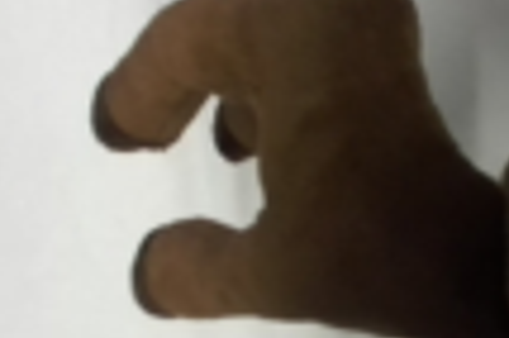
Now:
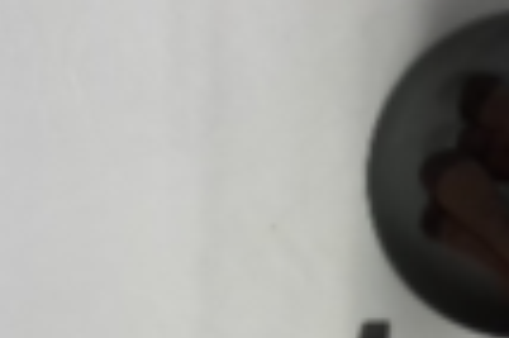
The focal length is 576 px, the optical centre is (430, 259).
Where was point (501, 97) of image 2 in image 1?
moved
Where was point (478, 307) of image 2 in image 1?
out of view
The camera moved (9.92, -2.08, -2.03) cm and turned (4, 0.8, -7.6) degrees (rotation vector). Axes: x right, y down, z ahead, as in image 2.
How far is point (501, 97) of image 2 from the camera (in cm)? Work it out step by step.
Same point in image 1: it moved, so can't triangulate
Estimated depth: about 30.0 cm
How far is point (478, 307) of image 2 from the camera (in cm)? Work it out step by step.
Same point in image 1: out of view, so can't triangulate
Estimated depth: about 32.8 cm
